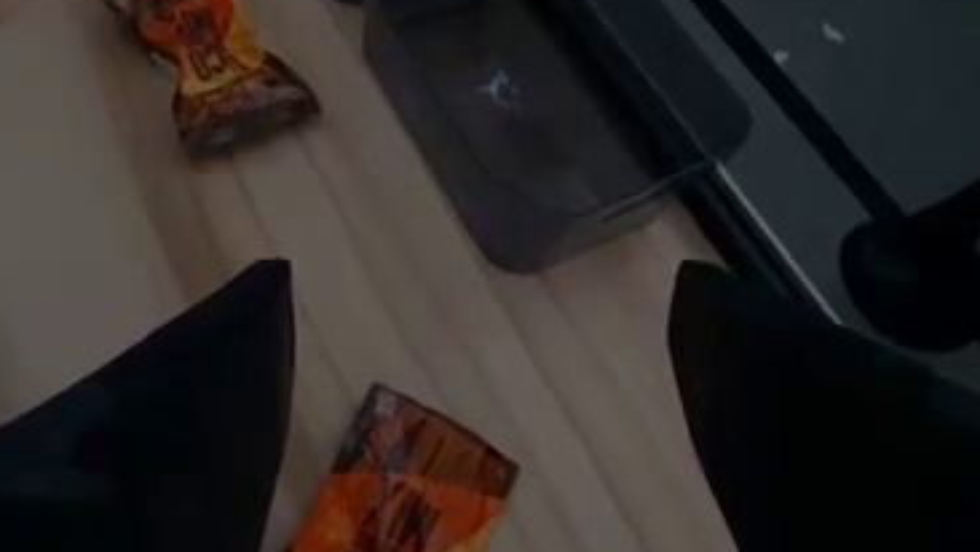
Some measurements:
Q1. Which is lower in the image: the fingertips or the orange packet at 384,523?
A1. The orange packet at 384,523

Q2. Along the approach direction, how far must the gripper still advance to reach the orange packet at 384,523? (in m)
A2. Approx. 0.191 metres

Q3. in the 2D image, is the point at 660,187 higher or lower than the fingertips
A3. Higher

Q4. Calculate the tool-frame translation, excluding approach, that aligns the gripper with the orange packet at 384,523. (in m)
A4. 0.022 metres to the left; 0.219 metres down

